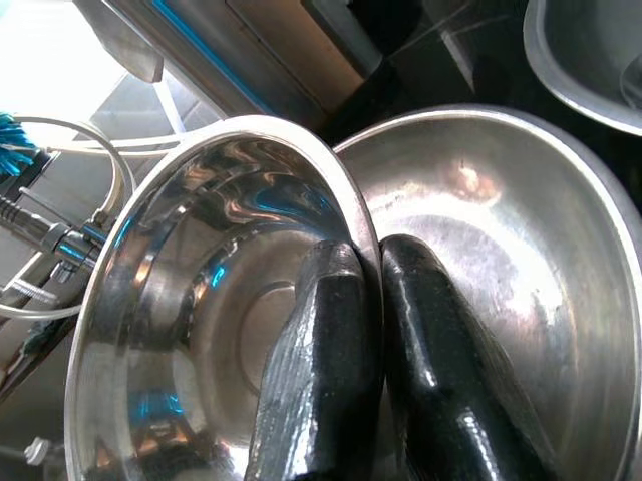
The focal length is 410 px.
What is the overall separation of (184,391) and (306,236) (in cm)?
8.2

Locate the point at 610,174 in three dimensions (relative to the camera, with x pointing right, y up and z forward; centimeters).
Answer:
(7.6, 1.6, 10.3)

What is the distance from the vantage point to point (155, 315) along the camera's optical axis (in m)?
0.168

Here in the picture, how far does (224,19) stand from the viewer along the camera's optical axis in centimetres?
22.9

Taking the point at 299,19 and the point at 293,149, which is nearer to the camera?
the point at 293,149

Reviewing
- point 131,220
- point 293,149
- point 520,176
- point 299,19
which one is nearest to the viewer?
point 293,149

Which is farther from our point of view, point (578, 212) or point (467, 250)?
point (467, 250)

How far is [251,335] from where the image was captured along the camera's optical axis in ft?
0.551

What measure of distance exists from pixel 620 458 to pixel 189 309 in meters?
0.149

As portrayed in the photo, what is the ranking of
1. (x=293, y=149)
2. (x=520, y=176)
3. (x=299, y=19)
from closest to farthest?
(x=293, y=149) < (x=520, y=176) < (x=299, y=19)

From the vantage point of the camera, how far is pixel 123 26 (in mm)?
287

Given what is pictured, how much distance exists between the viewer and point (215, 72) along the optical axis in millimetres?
245

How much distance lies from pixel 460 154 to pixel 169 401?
15.3cm

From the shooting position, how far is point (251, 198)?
0.518 ft

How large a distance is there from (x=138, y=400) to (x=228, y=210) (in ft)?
0.273

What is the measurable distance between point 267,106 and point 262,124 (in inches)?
5.97

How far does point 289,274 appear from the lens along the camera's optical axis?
0.163 metres

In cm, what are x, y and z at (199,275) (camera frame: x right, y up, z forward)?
(-5.2, -1.6, 17.4)

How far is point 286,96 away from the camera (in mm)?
256

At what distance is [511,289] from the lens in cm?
13.5

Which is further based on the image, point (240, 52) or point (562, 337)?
point (240, 52)

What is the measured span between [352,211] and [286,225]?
0.073m

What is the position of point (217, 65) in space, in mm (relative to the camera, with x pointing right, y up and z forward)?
(-62, 105, 242)
